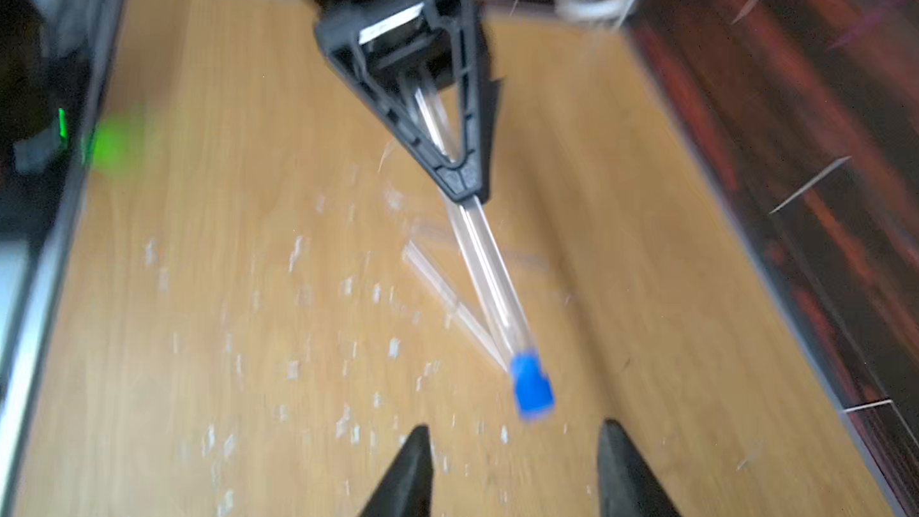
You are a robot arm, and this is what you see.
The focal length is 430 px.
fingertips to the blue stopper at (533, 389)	8 centimeters
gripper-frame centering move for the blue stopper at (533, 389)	1 centimeter right; 5 centimeters down
